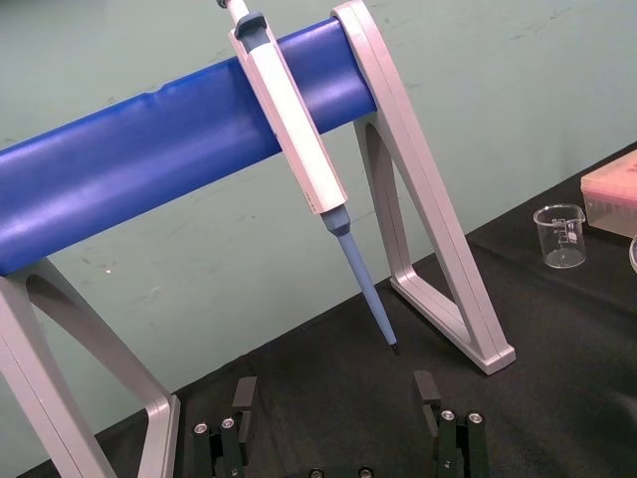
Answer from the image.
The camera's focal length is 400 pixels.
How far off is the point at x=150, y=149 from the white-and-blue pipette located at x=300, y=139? about 4.0 inches
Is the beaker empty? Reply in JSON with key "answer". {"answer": "yes"}
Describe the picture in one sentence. A white-and-blue pipette hangs on a blue rack with grey supports above a black surface, with a small clear beaker and a pink-topped box to the right and black gripper jaws at the bottom.
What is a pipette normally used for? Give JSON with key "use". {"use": "measuring and transferring small volumes of liquid"}
